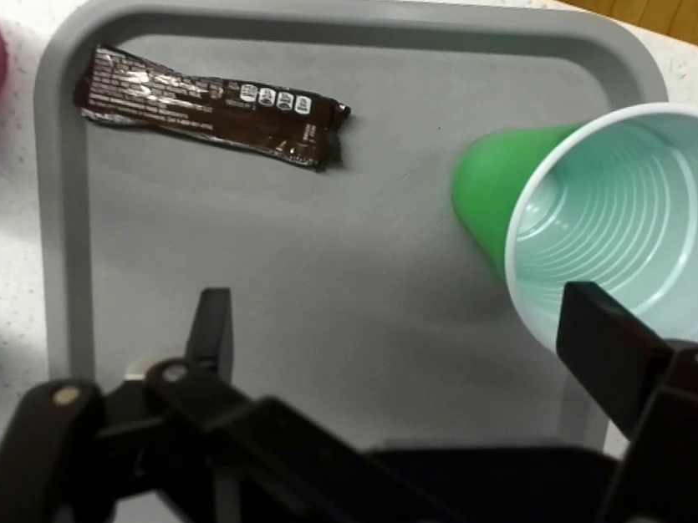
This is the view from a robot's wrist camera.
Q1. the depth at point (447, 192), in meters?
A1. 0.323m from the camera.

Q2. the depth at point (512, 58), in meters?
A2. 0.310m from the camera.

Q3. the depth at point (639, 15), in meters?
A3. 1.137m from the camera.

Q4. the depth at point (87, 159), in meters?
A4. 0.293m from the camera.

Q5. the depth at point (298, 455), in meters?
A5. 0.087m from the camera.

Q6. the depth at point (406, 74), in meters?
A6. 0.304m from the camera.

